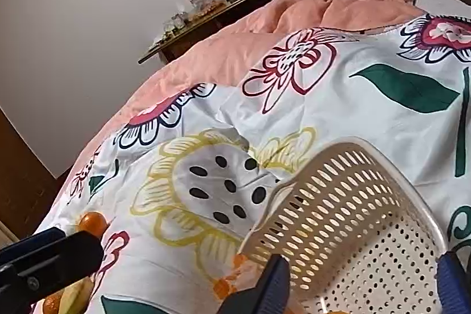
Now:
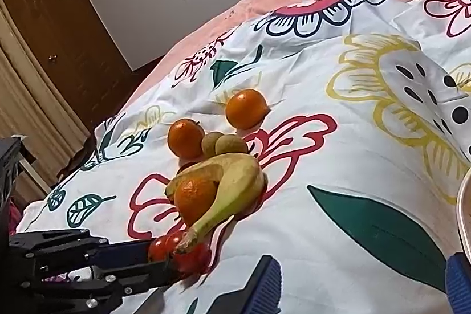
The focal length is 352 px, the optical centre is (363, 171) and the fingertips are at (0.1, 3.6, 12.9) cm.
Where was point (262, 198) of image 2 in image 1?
[86, 307]
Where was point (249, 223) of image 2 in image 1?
out of view
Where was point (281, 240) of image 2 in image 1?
out of view
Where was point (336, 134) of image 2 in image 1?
[127, 248]
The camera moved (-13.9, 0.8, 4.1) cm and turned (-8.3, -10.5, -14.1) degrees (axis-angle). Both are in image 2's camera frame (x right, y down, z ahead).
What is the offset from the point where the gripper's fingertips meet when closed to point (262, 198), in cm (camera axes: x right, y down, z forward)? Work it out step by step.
Match in image 1: (86, 307)
Lens distortion: too large to triangulate
Depth by eye ≈ 21.6 cm
Right of the camera ≈ -6.4 cm
Down from the camera ≈ 1.7 cm
From the fingertips = (right, down, depth) - fingertips = (-6.4, 1.7, 21.6) - (0.1, 3.6, 12.9) = (-6.5, -1.9, 8.7) cm
If I closed now, would that point be between the fingertips? no
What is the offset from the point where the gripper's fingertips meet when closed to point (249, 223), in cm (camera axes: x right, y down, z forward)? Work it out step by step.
Match in image 1: out of view, so can't triangulate
Depth by eye ≈ 19.6 cm
Right of the camera ≈ -6.6 cm
Down from the camera ≈ 3.1 cm
From the fingertips = (right, down, depth) - fingertips = (-6.6, 3.1, 19.6) - (0.1, 3.6, 12.9) = (-6.7, -0.5, 6.7) cm
If I closed now, would that point be between the fingertips? no
